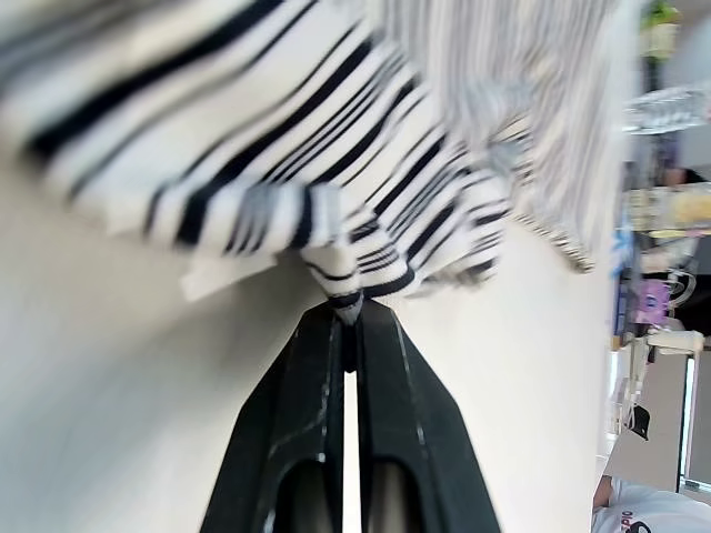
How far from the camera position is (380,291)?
0.087 metres

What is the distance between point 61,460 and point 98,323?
2.7 cm

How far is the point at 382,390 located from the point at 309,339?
0.065 feet

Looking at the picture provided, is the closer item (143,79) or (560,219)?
(143,79)

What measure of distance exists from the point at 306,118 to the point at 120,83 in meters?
0.036

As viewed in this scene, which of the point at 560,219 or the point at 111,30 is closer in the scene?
the point at 111,30

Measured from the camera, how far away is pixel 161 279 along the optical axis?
7.4cm

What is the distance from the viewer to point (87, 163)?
0.063 metres

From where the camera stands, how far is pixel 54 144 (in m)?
0.060

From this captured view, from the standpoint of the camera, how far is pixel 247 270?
8.3 cm

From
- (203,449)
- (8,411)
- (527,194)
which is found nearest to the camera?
(8,411)

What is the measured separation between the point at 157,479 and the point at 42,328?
41 millimetres

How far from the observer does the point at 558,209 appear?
260 millimetres

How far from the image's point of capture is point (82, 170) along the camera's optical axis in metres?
0.063

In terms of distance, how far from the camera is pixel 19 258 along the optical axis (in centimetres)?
6.1

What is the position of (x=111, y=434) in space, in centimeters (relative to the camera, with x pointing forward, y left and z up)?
(6.9, 5.0, -3.0)

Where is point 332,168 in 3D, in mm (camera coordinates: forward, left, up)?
(78, 5, 28)

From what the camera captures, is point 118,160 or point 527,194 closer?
point 118,160

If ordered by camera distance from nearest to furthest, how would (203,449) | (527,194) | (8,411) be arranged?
(8,411) → (203,449) → (527,194)

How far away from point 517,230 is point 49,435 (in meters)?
0.230

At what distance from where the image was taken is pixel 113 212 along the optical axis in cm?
6.7

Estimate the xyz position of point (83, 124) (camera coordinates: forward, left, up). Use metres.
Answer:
(0.062, 0.050, 0.030)

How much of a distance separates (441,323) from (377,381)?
9.0 centimetres
